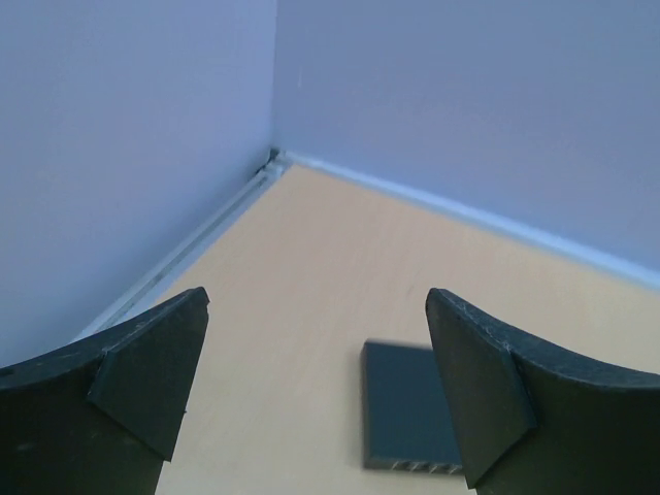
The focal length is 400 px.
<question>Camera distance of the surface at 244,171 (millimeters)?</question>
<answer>570 mm.</answer>
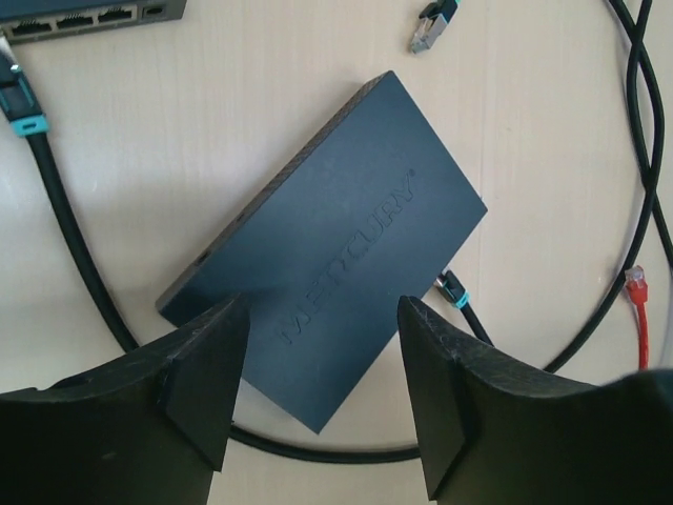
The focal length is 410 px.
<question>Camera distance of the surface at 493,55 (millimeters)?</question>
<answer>270 mm.</answer>
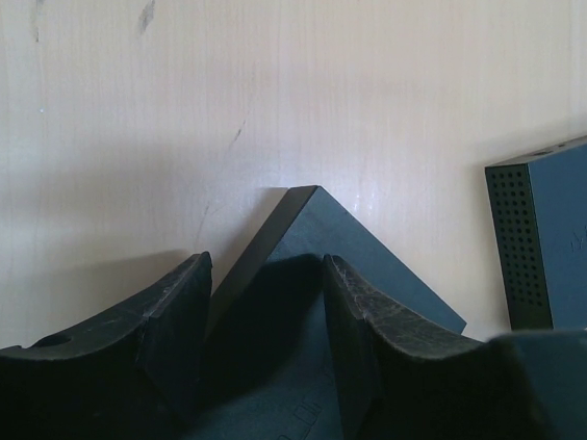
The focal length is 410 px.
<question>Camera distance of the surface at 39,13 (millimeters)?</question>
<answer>132 mm.</answer>
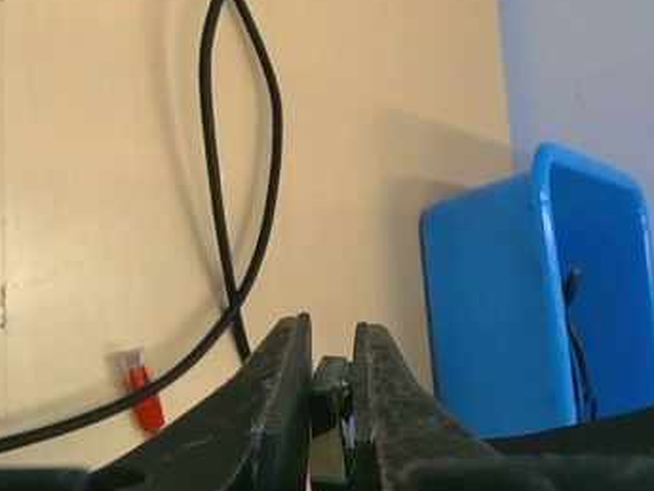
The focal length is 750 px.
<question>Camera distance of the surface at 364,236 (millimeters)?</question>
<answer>570 mm.</answer>
